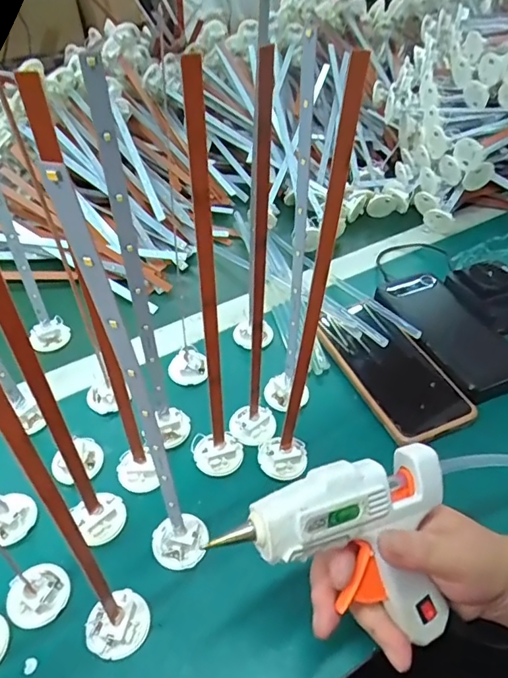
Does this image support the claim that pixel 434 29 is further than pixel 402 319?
Yes

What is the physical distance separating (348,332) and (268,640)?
0.889 ft

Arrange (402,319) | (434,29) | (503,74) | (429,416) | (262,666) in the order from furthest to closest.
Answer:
(434,29), (503,74), (402,319), (429,416), (262,666)

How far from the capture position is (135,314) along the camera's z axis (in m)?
0.545

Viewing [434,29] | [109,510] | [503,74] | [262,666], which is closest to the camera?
[262,666]

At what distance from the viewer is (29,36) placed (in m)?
1.329

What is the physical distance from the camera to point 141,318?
54.5 centimetres

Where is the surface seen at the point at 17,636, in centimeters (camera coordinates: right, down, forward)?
(-15.0, 18.8, 32.0)

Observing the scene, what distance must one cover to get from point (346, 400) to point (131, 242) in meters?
0.253

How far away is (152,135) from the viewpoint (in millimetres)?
694

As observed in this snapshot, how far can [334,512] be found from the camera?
0.256 meters

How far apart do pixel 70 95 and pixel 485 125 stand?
1.711 feet

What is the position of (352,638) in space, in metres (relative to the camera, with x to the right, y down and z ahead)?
(0.061, 0.186, 0.315)

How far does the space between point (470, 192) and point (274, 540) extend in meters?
0.549

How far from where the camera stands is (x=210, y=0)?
3.376 feet

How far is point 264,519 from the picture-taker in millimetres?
249

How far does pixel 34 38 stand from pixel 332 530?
1533mm

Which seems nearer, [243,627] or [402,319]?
[243,627]

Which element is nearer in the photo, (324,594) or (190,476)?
(324,594)

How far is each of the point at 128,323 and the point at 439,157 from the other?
428mm

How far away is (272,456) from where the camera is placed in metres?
0.395

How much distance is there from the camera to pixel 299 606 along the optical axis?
328 mm

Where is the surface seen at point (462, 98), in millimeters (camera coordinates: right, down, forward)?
(263, -302, 638)
